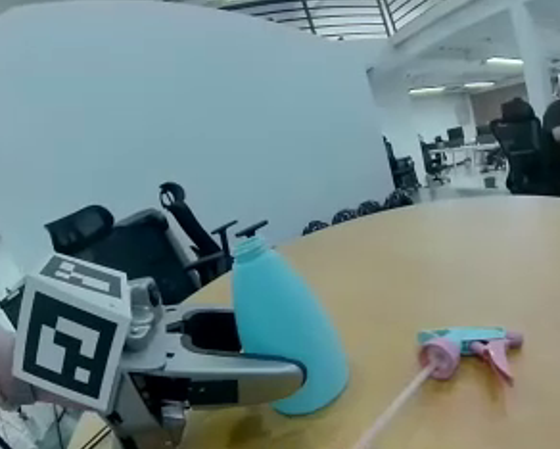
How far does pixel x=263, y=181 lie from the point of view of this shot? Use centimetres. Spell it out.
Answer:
two hundred sixty-seven centimetres
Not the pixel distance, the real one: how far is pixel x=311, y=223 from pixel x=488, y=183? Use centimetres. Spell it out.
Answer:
three hundred six centimetres
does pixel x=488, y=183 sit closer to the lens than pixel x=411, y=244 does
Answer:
no
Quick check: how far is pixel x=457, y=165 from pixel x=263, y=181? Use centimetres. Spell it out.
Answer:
three hundred eighty-nine centimetres
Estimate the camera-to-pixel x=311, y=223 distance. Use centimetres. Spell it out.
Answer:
two hundred eighty-five centimetres
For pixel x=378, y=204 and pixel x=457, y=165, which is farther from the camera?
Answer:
pixel x=457, y=165
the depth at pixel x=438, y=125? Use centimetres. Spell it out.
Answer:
four hundred eighty-six centimetres
